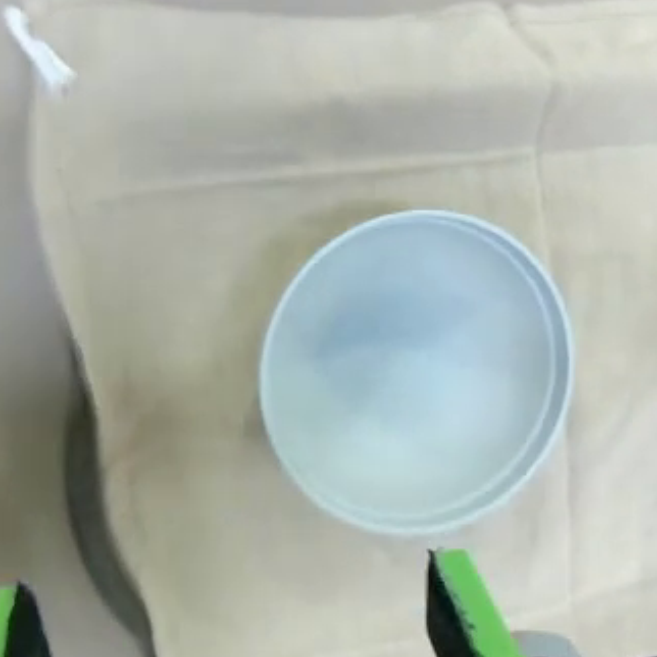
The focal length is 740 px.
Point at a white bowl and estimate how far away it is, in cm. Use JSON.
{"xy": [417, 358], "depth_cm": 28.9}
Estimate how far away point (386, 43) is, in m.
0.283
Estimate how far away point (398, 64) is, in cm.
27.8
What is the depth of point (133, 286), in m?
0.271
